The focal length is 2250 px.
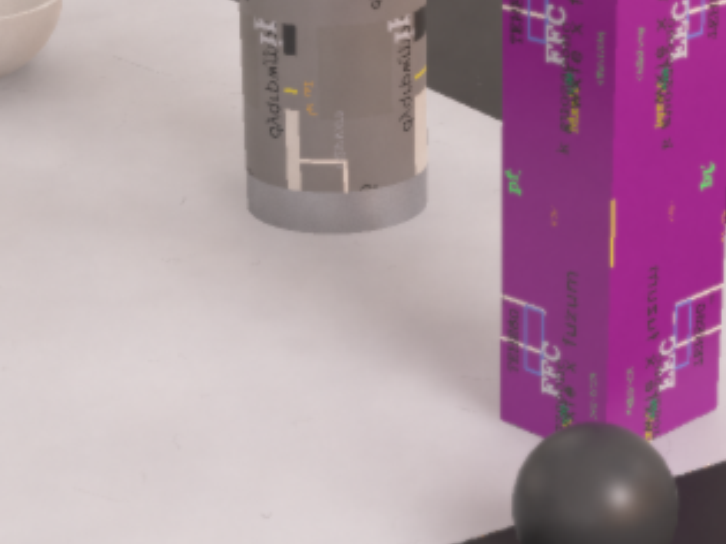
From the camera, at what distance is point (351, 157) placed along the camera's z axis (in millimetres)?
756

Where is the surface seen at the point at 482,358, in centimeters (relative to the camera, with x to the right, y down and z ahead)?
(3.6, 2.6, 66.6)

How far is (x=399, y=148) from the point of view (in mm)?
764

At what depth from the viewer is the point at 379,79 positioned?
2.460 ft

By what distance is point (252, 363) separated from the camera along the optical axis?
66.6cm

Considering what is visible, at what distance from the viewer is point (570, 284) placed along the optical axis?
0.590m

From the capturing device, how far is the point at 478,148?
848 mm

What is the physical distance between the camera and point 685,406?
2.027 feet

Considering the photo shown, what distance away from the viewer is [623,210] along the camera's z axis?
1.888 feet

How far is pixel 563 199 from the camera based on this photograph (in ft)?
1.915
